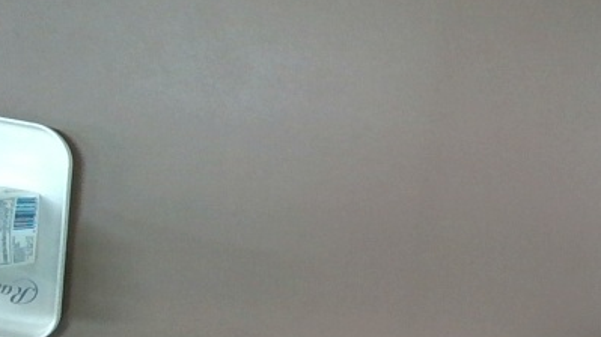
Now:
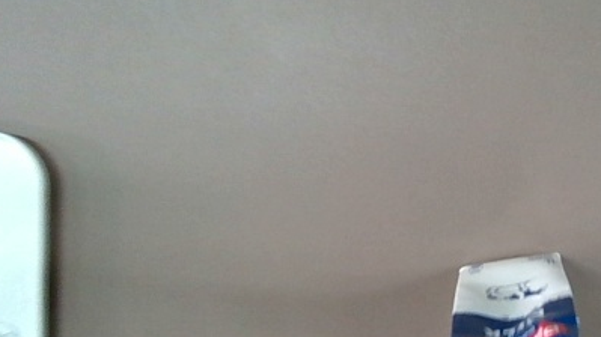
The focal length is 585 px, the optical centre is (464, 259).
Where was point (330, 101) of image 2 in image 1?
[299, 104]
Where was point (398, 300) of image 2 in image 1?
[349, 254]
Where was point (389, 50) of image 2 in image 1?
[343, 67]
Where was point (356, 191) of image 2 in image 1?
[318, 171]
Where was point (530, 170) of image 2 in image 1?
[448, 155]
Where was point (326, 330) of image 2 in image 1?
[293, 280]
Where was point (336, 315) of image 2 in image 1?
[301, 267]
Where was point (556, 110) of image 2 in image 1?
[465, 111]
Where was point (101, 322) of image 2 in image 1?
[109, 278]
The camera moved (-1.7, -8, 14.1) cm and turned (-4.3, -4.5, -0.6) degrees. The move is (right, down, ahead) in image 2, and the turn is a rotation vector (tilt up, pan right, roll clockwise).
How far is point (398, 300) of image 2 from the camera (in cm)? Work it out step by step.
Same point in image 1: (349, 254)
Lens distortion: small
With the camera's turn undone = (349, 254) rotated by (4.3, 4.5, 0.6) degrees = (396, 209)
Disparity in y = 209 - 300 = -91 px
Pixels from centre = 209 - 259 = -50 px
Depth = (focal length × move down - pixels from centre × move ahead) / disparity = (585 × (-8) - (-50) × 14.1) / (-91) = (-4680 - (-705)) / (-91) = -3975 / (-91) = 43.7 cm
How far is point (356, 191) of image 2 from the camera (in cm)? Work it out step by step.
Same point in image 1: (318, 171)
Lens distortion: small
With the camera's turn undone = (318, 171) rotated by (4.3, 4.5, 0.6) degrees = (365, 126)
Disparity in y = 126 - 191 = -65 px
Pixels from centre = 126 - 259 = -133 px
Depth = (focal length × move down - pixels from centre × move ahead) / disparity = (585 × (-8) - (-133) × 14.1) / (-65) = (-4680 - (-1875.3)) / (-65) = -2804.7 / (-65) = 43.1 cm
